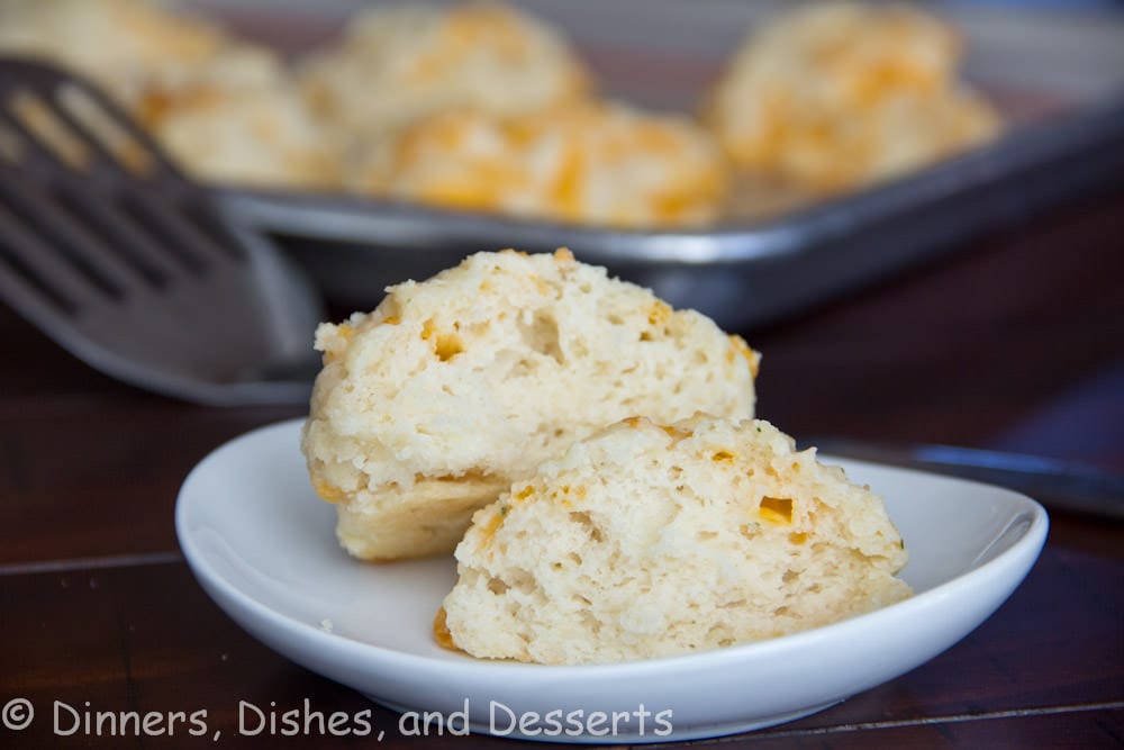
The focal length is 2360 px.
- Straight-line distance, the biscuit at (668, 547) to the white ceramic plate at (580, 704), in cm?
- about 3.1 centimetres
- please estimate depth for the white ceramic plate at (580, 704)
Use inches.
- about 14.5 inches
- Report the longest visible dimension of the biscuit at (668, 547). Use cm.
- about 7.1 centimetres
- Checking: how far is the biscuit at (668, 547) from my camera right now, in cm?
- about 38.1 centimetres
